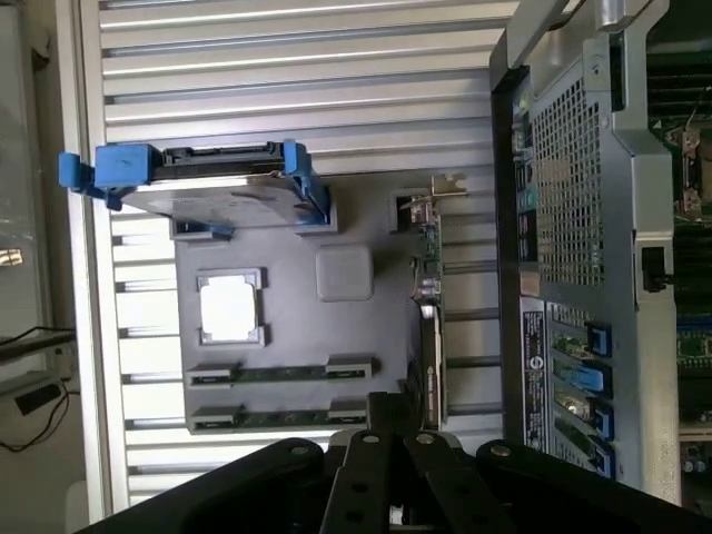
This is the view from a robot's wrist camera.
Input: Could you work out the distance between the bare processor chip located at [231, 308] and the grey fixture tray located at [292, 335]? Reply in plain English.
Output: The distance is about 0.053m.
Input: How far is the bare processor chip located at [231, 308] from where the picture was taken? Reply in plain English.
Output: It's roughly 0.348m from the lens.
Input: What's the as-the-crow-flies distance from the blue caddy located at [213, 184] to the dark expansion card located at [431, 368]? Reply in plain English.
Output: About 0.173m apart.
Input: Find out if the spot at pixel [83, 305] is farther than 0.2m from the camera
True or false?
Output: true
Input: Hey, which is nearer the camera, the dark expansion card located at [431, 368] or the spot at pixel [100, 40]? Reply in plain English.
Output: Pretty sure it's the dark expansion card located at [431, 368].
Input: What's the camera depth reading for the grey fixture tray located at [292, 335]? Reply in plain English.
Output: It's 0.359m away.
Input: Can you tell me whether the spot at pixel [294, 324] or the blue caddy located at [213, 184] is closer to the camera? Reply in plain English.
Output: The blue caddy located at [213, 184] is closer.
